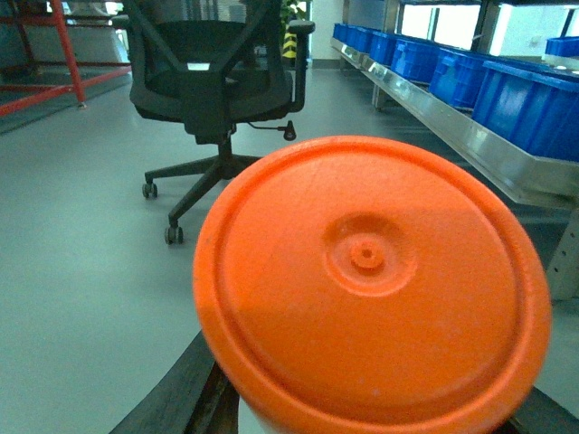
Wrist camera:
Query: Which lies at a shorter distance from the camera: pixel [445, 95] or pixel [214, 252]?
Result: pixel [214, 252]
Query: At which pixel can you see the orange-lidded tub, and how far away, in centimetres?
Result: [371, 288], 6.4 cm
